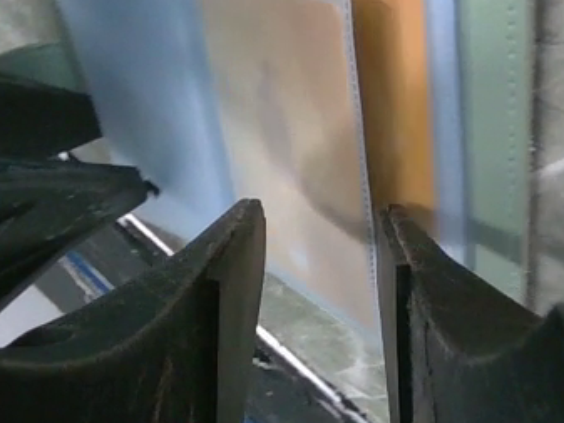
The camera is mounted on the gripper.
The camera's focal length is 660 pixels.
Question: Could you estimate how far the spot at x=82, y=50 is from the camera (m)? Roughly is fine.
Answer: 0.21 m.

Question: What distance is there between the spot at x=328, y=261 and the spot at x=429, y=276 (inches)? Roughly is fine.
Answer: 3 in.

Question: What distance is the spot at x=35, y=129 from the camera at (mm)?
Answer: 219 mm.

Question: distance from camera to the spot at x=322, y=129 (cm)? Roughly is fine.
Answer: 15 cm.

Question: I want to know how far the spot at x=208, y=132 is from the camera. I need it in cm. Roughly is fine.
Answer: 19 cm.

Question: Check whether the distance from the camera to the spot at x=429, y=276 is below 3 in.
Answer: No.

